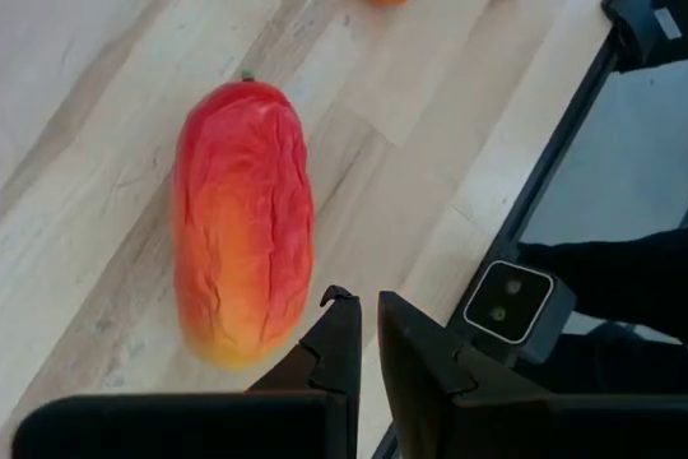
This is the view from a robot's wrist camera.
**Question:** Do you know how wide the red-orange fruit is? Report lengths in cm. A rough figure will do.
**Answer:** 5

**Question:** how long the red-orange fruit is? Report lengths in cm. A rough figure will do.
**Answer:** 11

